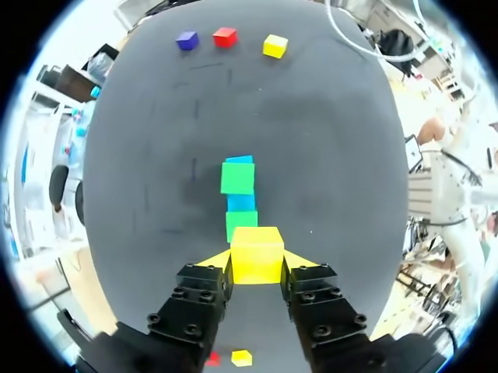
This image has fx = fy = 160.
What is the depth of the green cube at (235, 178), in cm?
15.0
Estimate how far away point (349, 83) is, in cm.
21.6
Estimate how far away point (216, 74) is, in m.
0.211
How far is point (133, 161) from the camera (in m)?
0.208
